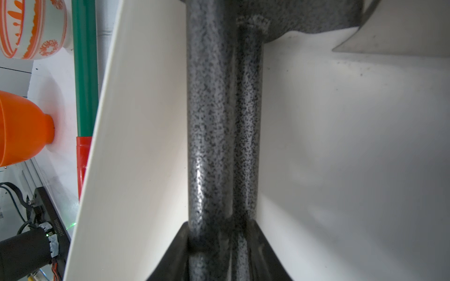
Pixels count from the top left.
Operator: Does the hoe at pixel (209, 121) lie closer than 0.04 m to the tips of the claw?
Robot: no
